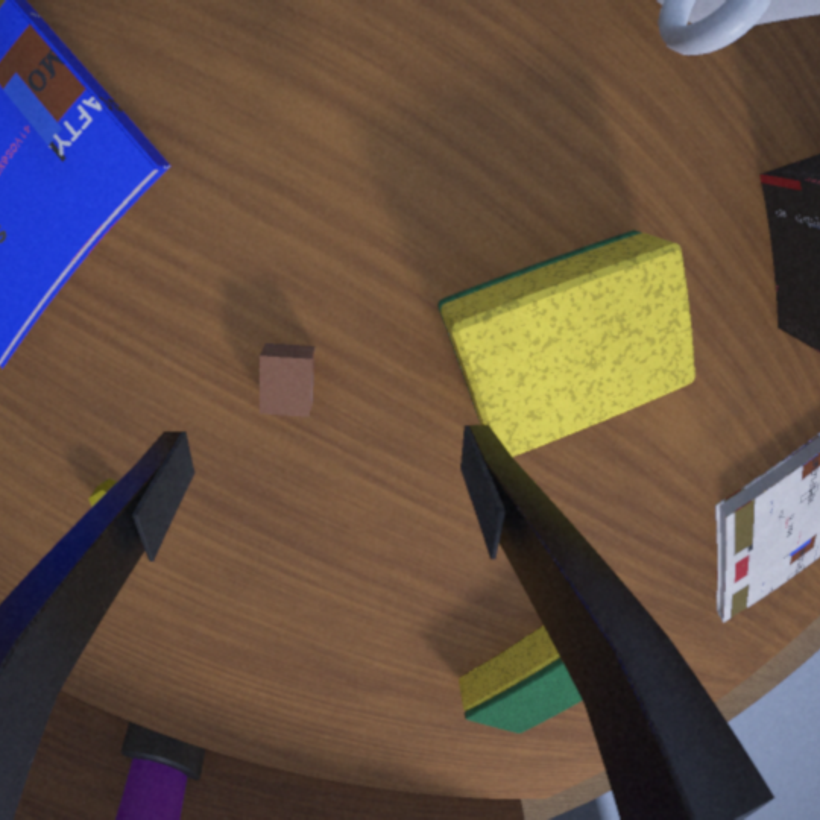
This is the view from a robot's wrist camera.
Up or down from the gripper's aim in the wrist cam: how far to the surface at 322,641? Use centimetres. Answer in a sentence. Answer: It's 17.3 centimetres down.
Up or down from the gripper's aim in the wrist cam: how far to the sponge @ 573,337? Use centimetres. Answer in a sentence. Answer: It's 2.6 centimetres up.
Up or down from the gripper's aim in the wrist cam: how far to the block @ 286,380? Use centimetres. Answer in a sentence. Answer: It's 0.3 centimetres up.
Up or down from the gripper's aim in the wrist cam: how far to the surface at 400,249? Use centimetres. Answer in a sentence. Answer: It's 4.8 centimetres up.
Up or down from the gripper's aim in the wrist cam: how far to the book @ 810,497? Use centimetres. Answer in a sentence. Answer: It's 7.6 centimetres down.
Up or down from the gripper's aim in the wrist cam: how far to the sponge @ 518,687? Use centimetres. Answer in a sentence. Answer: It's 19.0 centimetres down.
